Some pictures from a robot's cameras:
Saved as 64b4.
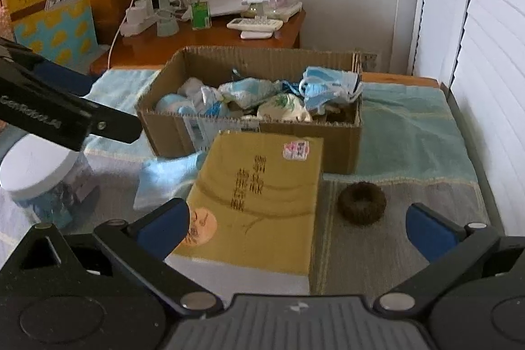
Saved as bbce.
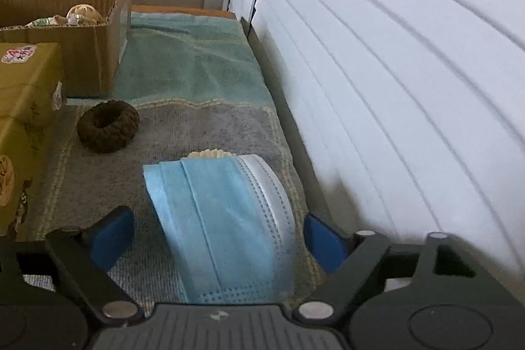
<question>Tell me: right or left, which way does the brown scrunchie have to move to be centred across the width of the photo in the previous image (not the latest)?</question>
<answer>left</answer>
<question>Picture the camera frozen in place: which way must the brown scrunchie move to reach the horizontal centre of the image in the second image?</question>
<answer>right</answer>
